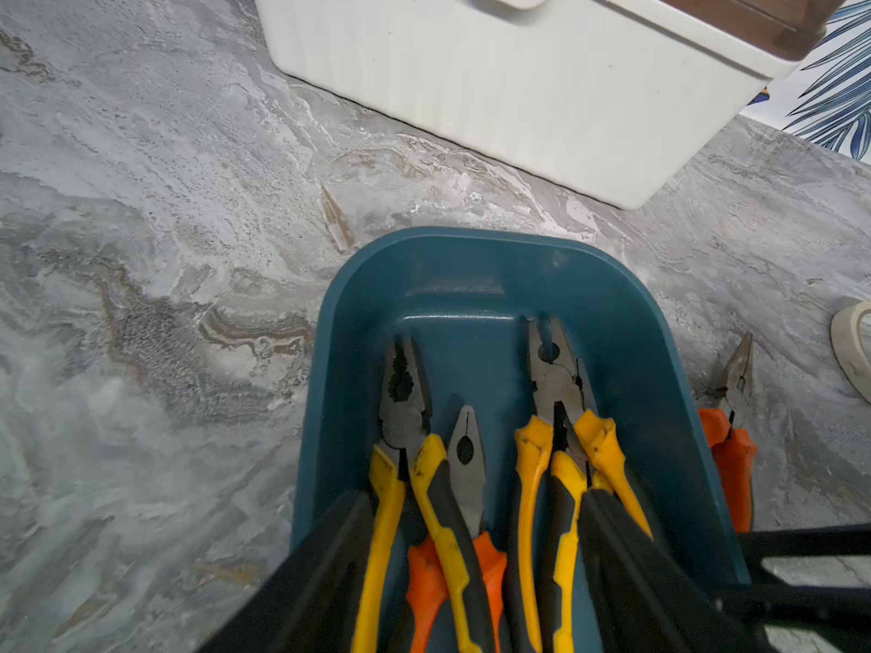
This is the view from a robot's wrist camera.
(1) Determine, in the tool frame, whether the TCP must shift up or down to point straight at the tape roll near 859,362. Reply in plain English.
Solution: In the tool frame, pointing straight at the tape roll near 859,362 requires the gripper to move down.
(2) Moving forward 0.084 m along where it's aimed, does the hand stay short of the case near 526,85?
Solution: yes
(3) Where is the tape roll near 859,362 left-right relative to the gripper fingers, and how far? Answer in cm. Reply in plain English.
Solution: For the fingers to line up with the tape roll near 859,362, the hand should shift 30.0 cm to the right.
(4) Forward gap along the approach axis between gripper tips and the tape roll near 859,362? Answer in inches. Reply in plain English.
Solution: The approach-axis offset between the TCP and the tape roll near 859,362 is 6.8 in.
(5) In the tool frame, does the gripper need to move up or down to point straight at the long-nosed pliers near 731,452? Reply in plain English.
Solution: In the gripper's frame, pointing straight at the long-nosed pliers near 731,452 requires the gripper to move down.
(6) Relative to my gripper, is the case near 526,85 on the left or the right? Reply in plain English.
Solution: Relative to the gripper, the case near 526,85 is on the right.
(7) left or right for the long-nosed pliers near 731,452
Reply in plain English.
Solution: In this image, the long-nosed pliers near 731,452 sits on the gripper's right.
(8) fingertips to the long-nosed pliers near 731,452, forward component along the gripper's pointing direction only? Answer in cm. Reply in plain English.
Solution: To be level with the long-nosed pliers near 731,452, the gripper must still advance 7.8 cm.
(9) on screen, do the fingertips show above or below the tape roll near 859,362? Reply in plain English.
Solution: In the camera image, the fingertips are below the tape roll near 859,362.
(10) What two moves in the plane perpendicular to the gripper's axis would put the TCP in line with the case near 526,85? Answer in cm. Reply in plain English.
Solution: The in-plane displacement from the gripper axis to the case near 526,85 amounts to 3.2 cm to the right and 10.1 cm up.
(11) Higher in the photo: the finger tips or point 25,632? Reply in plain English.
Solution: In the photo, the finger tips appear higher than point 25,632.
